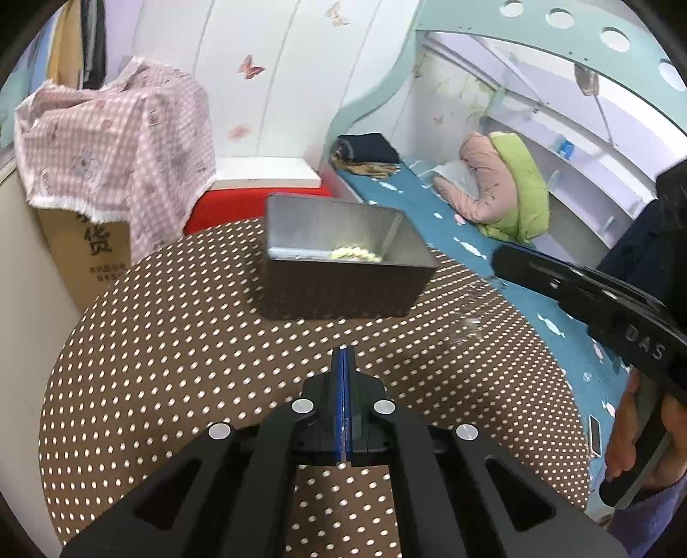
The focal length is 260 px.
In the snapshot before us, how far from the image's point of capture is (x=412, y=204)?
1198mm

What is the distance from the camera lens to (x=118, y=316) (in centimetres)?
16.6

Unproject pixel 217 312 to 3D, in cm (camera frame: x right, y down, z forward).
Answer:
(-10.7, 2.1, 20.5)

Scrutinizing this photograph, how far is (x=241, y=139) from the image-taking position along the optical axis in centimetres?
115.4

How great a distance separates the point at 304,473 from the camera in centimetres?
13.8

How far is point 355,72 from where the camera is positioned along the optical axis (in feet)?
3.535

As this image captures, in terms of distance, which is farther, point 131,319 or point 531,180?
point 531,180

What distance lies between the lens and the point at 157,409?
0.439ft

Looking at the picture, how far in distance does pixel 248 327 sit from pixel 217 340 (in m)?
0.029

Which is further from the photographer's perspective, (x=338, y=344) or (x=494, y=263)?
(x=338, y=344)

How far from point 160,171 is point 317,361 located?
2.131 ft

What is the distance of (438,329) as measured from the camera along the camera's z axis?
0.867 ft

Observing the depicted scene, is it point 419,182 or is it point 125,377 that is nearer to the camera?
point 125,377

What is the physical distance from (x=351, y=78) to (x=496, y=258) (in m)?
1.475

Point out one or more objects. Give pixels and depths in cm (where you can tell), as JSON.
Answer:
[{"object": "round brown polka-dot table", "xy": [171, 343], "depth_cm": 17.1}, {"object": "pale bead bracelet", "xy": [356, 253]}, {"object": "chain", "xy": [467, 317]}]

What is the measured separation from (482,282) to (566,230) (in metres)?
1.490

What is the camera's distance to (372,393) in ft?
0.300

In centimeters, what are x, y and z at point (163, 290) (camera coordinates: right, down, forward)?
(-16.5, 0.3, 20.0)
